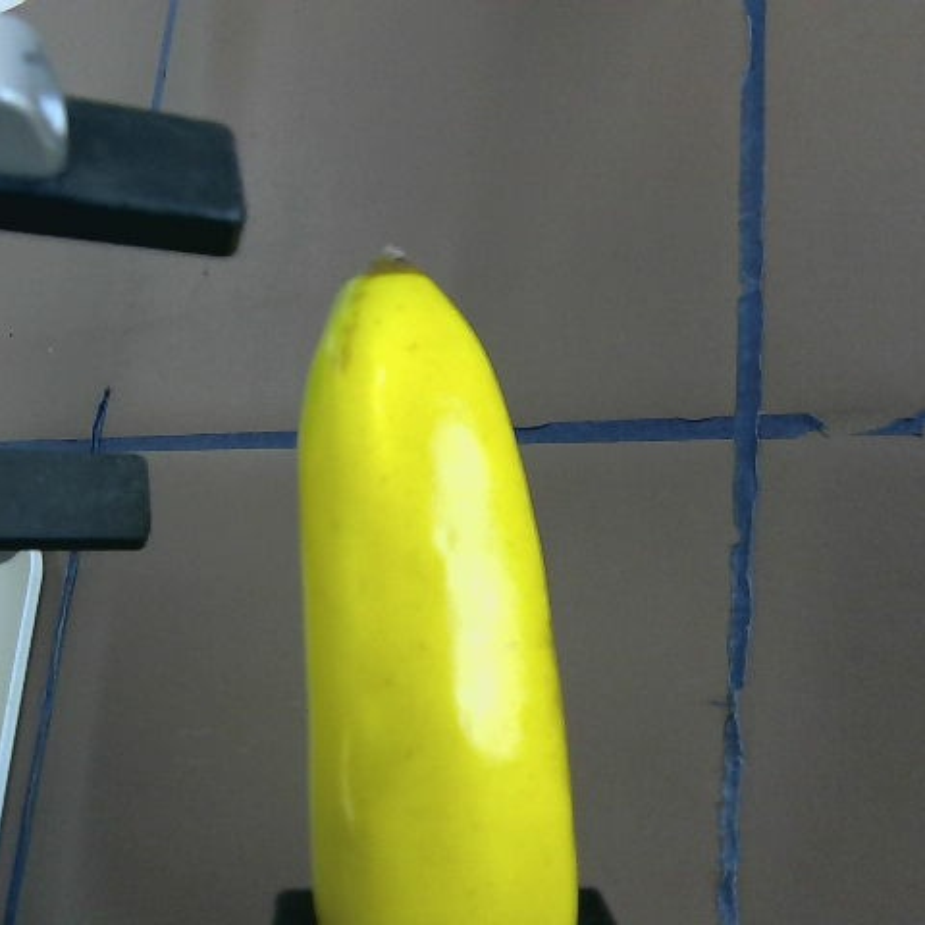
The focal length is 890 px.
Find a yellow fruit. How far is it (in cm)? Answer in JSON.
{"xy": [442, 804], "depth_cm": 11.6}
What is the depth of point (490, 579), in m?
0.124
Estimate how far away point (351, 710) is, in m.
0.123
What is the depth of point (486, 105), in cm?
47.2
